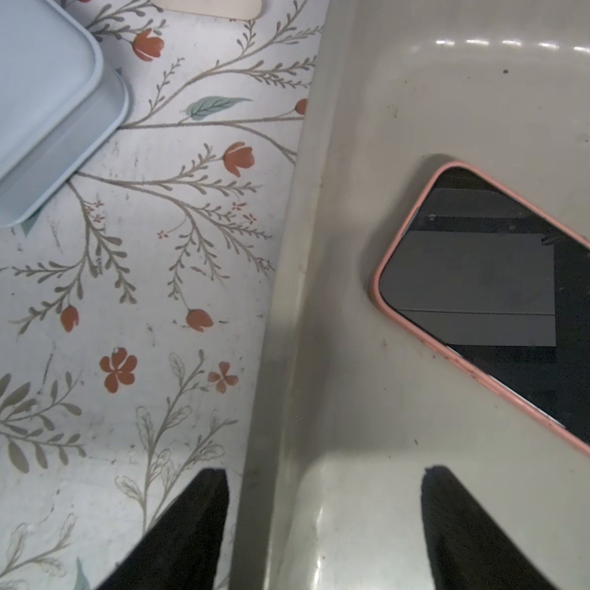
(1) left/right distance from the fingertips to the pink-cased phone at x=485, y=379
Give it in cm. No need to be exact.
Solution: right by 7
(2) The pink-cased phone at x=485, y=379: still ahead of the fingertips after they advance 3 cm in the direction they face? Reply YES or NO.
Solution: YES
